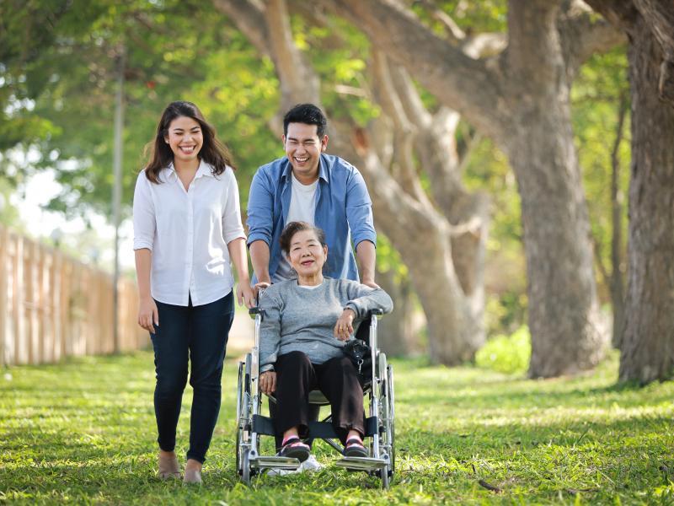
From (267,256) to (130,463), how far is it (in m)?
1.67

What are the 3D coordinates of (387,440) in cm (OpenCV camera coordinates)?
(25, 93, 908)

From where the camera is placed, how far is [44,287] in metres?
32.6

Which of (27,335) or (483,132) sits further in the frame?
(27,335)

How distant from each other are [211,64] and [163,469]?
2649 centimetres

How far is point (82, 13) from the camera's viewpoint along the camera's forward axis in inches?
1001

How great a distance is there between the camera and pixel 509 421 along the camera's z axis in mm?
14834

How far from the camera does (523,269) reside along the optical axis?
224ft

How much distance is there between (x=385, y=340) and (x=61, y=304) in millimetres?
14034

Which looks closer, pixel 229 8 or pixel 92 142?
pixel 229 8

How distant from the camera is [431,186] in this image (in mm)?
37224

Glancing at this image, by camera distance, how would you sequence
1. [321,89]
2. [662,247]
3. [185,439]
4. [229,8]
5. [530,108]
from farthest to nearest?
[321,89] → [229,8] → [530,108] → [662,247] → [185,439]

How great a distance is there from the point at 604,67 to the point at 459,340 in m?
6.03

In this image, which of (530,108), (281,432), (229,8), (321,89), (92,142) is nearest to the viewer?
(281,432)

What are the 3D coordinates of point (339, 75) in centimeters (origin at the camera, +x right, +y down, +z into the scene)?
(6, -335, 3461)

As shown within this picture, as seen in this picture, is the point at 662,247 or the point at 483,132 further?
the point at 483,132

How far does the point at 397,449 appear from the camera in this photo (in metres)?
12.0

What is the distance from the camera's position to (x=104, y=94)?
4485cm

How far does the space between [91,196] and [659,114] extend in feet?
122

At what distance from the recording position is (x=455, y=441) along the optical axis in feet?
41.0

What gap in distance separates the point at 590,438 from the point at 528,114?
1211 centimetres

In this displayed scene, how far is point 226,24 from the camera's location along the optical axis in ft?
112

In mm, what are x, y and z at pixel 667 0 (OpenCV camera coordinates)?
(2323, -1773, 12893)
